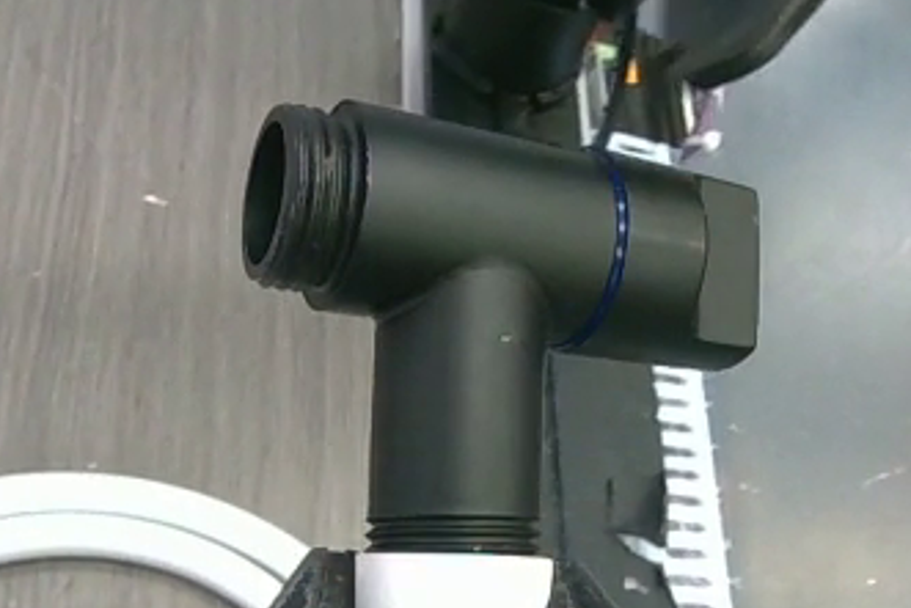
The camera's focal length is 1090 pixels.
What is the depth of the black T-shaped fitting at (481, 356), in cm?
12.1
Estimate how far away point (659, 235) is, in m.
0.128
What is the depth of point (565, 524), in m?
0.404
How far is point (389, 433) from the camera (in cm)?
12.0
